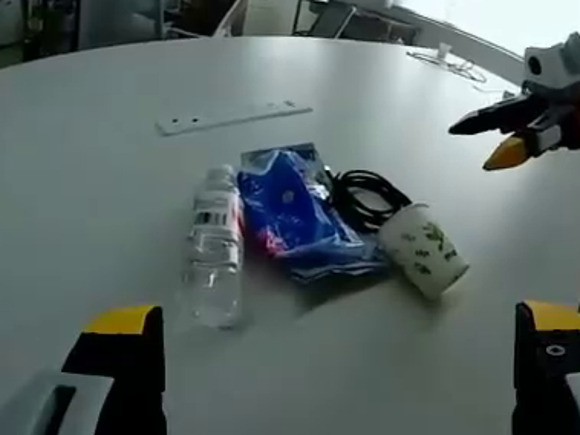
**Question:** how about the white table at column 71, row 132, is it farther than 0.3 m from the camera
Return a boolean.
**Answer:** True

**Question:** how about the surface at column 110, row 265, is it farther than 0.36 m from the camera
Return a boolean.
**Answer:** False

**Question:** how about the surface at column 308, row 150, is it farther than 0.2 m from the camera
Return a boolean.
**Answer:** True

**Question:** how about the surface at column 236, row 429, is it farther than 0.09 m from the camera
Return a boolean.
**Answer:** True

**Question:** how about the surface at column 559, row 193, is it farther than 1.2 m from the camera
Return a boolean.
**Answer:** False

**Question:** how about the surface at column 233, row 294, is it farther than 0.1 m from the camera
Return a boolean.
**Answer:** True

